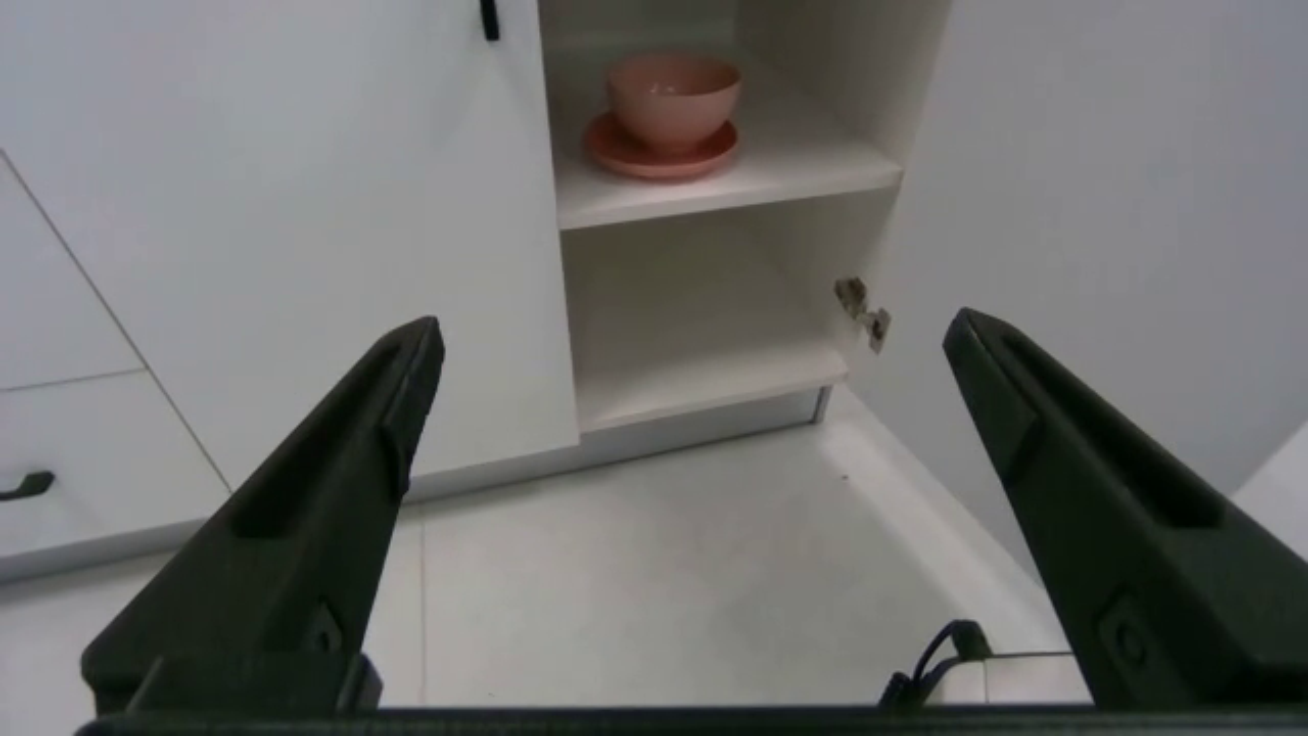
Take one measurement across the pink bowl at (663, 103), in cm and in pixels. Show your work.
Physical span ≈ 12.8 cm
Opposite edges: (610, 103), (734, 103)
Span in pixels = 734 - 610 = 124 px
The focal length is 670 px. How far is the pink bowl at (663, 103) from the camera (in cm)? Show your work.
Distance from the camera = focal length × physical span / span in pixels = 670 × 12.8 / 124 = 69.2 cm
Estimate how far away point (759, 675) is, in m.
0.71
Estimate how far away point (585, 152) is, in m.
0.71
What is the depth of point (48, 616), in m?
0.75
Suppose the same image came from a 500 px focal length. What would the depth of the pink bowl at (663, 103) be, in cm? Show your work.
Distance from the camera = focal length × physical span / span in pixels = 500 × 12.8 / 124 = 51.6 cm
